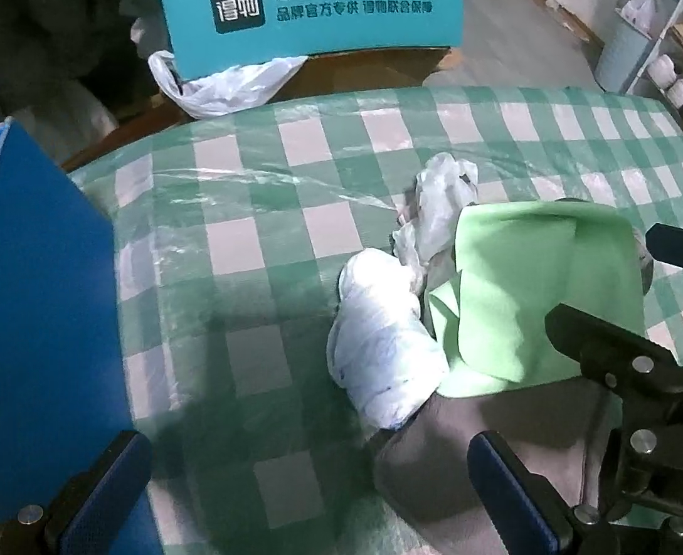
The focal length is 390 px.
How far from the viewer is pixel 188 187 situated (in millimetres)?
228

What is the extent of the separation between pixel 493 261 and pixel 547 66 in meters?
1.216

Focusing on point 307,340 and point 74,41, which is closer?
point 307,340

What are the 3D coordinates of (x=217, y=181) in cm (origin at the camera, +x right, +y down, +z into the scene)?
(-7.8, -6.3, 23.3)

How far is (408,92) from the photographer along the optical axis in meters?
0.270

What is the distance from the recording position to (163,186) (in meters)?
0.226

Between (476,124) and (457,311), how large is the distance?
0.605ft

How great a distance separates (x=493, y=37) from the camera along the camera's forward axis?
1.003 m

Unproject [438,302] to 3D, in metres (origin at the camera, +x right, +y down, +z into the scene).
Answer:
(0.046, 0.011, 0.179)

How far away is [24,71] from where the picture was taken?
29.3 centimetres

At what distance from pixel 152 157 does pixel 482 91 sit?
0.260 m

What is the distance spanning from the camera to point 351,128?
10.25 inches

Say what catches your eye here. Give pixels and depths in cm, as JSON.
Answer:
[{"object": "grey cloth", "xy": [427, 468], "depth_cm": 14.4}, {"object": "crumpled white bag", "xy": [443, 192], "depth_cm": 20.3}, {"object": "green cloth", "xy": [530, 288], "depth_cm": 15.9}, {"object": "teal printed box", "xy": [310, 5], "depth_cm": 33.7}, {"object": "green-checked table", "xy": [247, 249], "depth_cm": 22.0}, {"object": "white plastic bag", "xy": [227, 86], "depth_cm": 36.6}]

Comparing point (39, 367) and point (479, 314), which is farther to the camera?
point (479, 314)

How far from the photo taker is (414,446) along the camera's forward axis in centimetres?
15.2

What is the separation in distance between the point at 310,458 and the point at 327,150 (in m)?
0.193

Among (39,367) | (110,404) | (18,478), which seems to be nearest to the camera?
(18,478)

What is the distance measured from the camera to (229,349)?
19.3 cm
